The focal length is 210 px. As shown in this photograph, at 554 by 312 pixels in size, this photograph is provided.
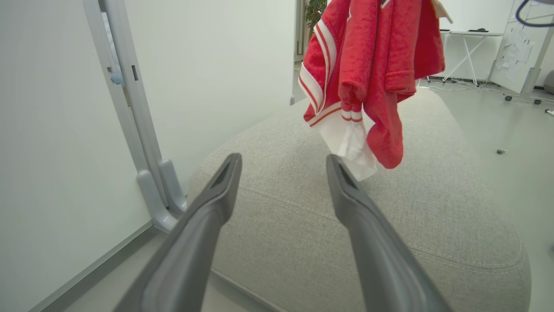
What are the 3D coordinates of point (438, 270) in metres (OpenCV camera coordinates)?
(0.181, 0.137, 0.232)

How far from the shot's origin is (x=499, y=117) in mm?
1928

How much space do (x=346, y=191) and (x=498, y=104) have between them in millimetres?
3331

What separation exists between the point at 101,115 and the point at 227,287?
0.491 meters

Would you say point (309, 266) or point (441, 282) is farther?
point (309, 266)

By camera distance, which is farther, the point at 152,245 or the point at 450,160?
the point at 152,245

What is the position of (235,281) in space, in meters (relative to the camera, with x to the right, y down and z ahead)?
(-0.081, 0.255, 0.406)

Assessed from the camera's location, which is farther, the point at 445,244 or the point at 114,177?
the point at 114,177

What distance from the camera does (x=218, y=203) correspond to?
0.076 metres

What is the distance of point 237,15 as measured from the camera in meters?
0.766

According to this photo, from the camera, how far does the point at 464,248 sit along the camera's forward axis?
0.770ft

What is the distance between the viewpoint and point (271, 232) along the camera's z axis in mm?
315

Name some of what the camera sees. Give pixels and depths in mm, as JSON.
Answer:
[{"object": "white folding table", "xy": [467, 43], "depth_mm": 2809}, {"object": "seat", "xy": [303, 203], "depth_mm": 307}]

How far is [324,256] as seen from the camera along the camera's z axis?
279 millimetres

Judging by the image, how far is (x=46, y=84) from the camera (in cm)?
35.9

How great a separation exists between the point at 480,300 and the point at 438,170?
0.178m

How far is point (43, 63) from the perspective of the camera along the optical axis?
34.8 centimetres

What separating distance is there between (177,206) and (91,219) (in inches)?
8.39
